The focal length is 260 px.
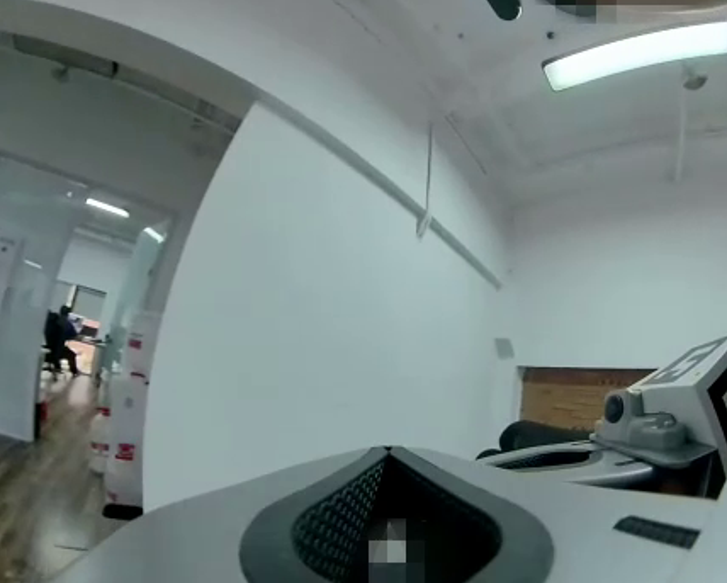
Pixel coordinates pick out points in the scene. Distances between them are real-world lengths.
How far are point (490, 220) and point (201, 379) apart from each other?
249.2cm

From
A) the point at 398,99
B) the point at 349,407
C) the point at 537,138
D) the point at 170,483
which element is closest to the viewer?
the point at 170,483

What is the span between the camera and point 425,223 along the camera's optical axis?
1530 millimetres

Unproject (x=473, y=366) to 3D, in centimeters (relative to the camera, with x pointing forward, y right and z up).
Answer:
(184.8, 85.5, -57.7)

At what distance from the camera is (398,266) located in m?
1.37

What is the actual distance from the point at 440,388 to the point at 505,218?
2.10m

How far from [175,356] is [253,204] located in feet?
1.85

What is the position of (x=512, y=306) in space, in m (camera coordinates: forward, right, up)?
(2.352, 1.492, -0.130)

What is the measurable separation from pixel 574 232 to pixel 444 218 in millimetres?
1602

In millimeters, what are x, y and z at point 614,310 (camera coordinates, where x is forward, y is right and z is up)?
(1669, 2172, -101)

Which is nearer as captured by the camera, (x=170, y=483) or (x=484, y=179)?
(x=170, y=483)

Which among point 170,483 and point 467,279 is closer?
point 170,483

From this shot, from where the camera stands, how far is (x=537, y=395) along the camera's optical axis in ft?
6.73

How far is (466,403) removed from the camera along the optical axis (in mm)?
1736

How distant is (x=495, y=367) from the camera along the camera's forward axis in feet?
7.11

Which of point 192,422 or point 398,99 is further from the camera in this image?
point 398,99

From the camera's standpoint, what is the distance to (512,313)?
2.33m

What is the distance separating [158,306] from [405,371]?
7.412 feet

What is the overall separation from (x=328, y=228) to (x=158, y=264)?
2077 mm

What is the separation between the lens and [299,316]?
95.9cm

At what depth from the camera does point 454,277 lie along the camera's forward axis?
5.819 ft

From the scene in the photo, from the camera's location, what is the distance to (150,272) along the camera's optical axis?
2.11m

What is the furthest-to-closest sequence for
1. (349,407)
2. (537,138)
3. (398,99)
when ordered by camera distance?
(537,138), (398,99), (349,407)
